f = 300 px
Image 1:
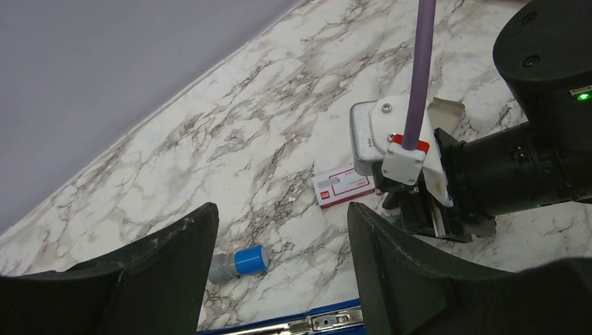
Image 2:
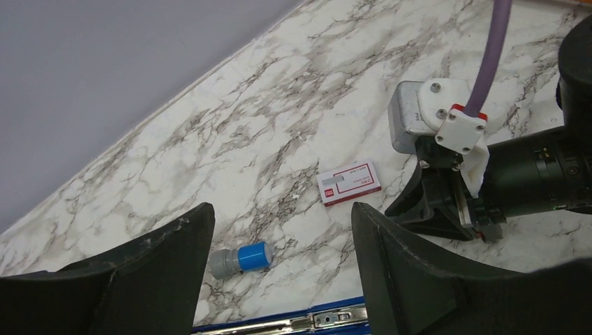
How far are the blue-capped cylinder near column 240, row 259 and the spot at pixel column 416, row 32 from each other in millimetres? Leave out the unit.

396

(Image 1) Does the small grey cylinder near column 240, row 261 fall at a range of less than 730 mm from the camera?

Yes.

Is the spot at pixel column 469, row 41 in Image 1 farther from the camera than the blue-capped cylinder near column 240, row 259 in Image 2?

Yes.

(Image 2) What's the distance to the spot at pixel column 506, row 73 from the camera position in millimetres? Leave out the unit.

365

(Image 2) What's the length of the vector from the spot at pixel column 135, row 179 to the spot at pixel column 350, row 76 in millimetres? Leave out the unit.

370

